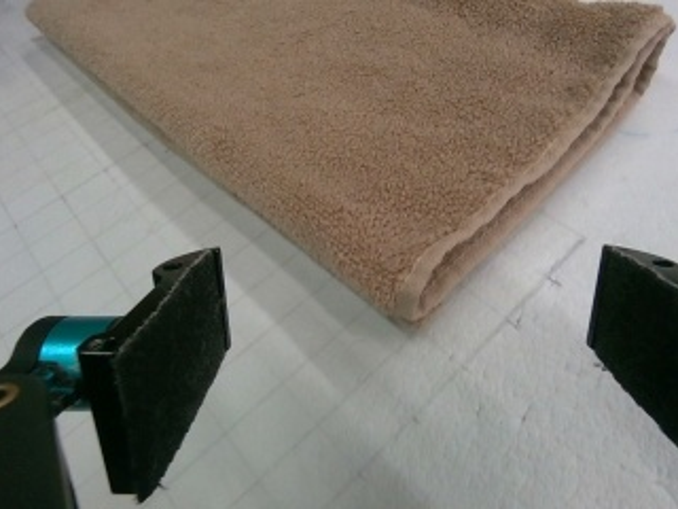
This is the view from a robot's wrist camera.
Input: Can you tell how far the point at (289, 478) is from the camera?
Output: About 141 millimetres.
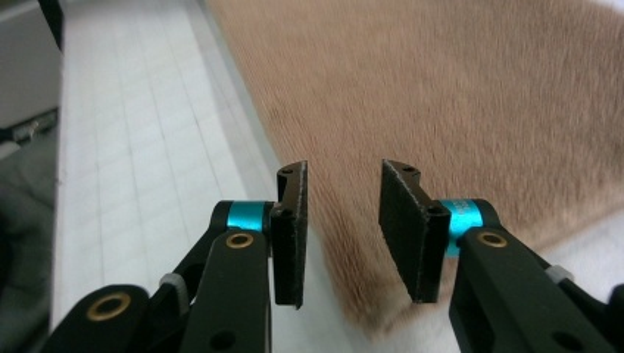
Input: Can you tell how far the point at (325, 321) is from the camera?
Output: About 132 millimetres.
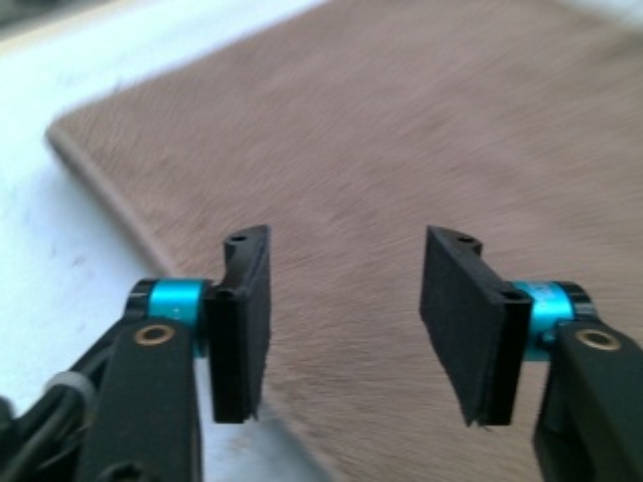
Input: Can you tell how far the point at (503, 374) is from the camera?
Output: About 75 millimetres.
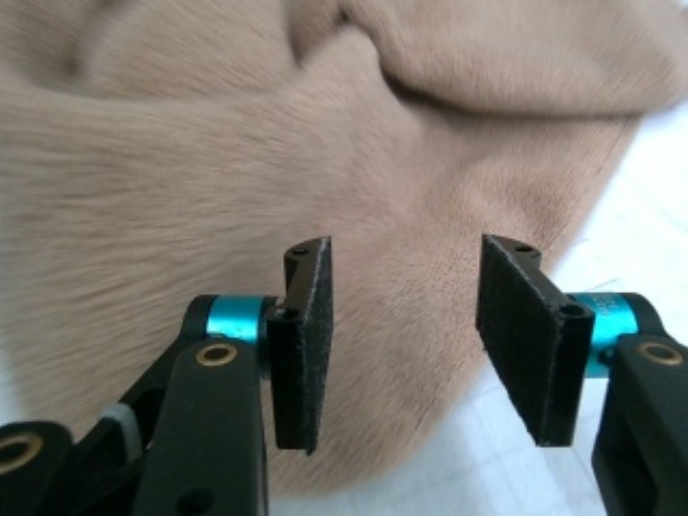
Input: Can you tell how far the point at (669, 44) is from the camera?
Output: About 210 millimetres.
